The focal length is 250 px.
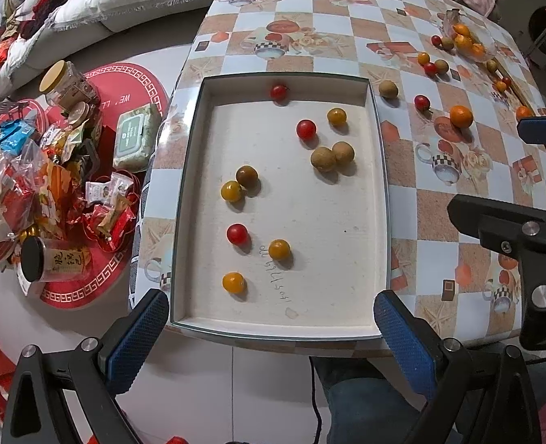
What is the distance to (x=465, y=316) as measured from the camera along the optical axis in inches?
9.06

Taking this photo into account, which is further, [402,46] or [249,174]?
[402,46]

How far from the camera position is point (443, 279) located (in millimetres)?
245

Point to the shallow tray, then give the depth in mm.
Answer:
[382, 185], 238 mm

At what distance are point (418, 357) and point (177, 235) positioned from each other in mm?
229

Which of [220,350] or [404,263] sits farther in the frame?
[220,350]

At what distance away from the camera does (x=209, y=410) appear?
73.9 centimetres

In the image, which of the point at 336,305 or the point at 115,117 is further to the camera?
the point at 115,117

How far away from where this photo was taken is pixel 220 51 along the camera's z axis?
31.7cm

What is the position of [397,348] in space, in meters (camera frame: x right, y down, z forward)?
(0.050, 0.051, 0.083)

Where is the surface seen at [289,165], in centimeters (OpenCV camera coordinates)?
(1.8, -6.3, 27.4)

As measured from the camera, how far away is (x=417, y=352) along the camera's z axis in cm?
6.8

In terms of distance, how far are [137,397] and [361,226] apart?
1126mm

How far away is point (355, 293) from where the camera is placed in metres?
0.246

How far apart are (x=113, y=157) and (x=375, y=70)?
0.554 meters

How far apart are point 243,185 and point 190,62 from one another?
23.7 centimetres

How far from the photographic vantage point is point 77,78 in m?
0.463

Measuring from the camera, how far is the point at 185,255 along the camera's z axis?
0.860 feet
